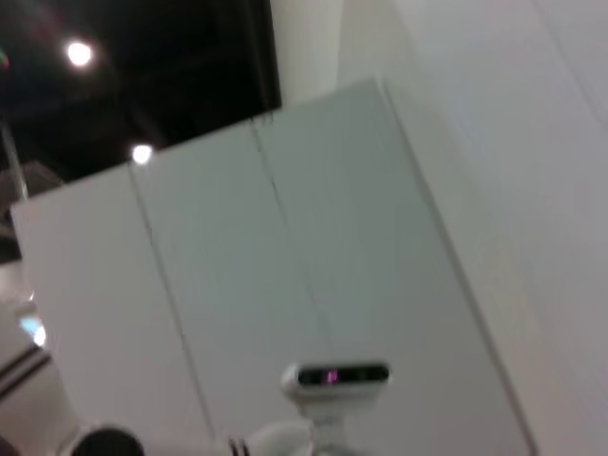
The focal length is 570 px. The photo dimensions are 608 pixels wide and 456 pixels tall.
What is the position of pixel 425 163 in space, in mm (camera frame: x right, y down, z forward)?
(273, -157, 1366)

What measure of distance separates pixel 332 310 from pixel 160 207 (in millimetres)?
540

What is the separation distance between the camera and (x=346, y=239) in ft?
4.873

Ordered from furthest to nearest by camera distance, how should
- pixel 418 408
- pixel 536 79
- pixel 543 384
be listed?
1. pixel 418 408
2. pixel 543 384
3. pixel 536 79

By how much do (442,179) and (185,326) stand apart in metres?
0.743

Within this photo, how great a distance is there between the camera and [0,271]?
161.75 inches

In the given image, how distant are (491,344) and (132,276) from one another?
0.923 meters

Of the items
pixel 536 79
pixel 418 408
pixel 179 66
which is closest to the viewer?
pixel 536 79

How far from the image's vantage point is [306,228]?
4.935 ft

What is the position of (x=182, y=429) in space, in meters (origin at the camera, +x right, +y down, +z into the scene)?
(-0.315, 0.495, 1.434)

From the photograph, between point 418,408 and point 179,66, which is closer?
point 418,408

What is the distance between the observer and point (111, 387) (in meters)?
1.471

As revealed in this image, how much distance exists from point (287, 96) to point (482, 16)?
2.373 metres

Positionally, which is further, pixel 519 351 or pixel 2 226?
pixel 2 226

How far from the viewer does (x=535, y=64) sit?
74.3 centimetres

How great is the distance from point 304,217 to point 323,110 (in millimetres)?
302

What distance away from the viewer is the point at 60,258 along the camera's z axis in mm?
1554

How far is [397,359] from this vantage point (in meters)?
1.411

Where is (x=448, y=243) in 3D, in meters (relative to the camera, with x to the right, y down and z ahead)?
(0.347, 0.035, 1.442)

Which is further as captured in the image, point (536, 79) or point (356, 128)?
point (356, 128)

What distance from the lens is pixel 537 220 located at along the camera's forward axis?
882mm

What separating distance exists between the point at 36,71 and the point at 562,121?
154.87 inches

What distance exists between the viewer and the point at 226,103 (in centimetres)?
458.9
